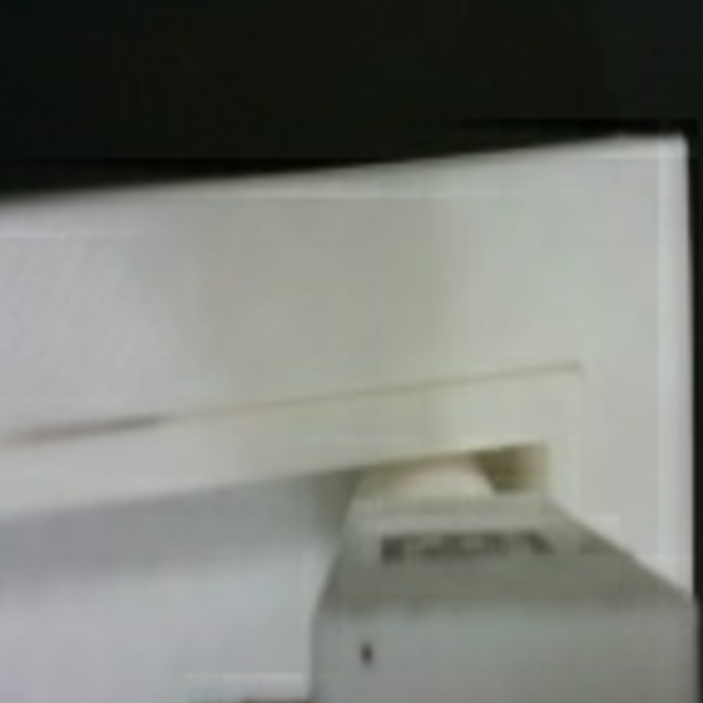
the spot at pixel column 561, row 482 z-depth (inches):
5.4
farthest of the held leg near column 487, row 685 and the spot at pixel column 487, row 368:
spot at pixel column 487, row 368
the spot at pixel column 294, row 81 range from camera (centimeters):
15.7
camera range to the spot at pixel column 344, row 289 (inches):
5.2
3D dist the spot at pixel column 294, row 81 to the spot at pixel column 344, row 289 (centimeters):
3.7
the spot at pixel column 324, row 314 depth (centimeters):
13.2
